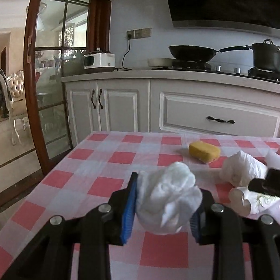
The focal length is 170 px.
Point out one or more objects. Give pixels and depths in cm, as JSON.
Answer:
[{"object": "crumpled white tissue", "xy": [168, 199], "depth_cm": 8.7}, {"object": "red-and-white checked table", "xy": [98, 185], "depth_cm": 30.2}, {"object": "yellow sponge", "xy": [204, 152], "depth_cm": 34.5}, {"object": "cup", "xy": [246, 199], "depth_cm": 18.9}]

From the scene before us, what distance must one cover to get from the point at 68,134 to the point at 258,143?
1550 mm

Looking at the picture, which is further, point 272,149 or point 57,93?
point 57,93

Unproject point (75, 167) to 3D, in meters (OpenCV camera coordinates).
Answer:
(-0.152, 0.062, 0.363)

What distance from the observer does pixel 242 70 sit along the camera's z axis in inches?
39.10

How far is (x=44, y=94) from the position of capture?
1.231 meters

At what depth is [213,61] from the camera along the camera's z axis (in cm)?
108.2

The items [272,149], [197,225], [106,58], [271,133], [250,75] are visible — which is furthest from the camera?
[106,58]

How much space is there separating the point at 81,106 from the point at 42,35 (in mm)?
746

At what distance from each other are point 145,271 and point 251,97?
0.722m

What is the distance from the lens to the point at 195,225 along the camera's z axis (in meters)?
0.077

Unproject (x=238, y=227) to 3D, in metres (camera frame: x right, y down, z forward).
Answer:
(0.042, 0.039, 0.057)

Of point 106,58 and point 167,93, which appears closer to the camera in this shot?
point 167,93

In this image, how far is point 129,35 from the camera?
1356mm

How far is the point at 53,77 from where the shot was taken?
1261 mm

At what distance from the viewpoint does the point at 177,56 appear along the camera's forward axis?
0.895 meters

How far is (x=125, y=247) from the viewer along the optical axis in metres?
0.182

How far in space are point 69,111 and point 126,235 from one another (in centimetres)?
136.5
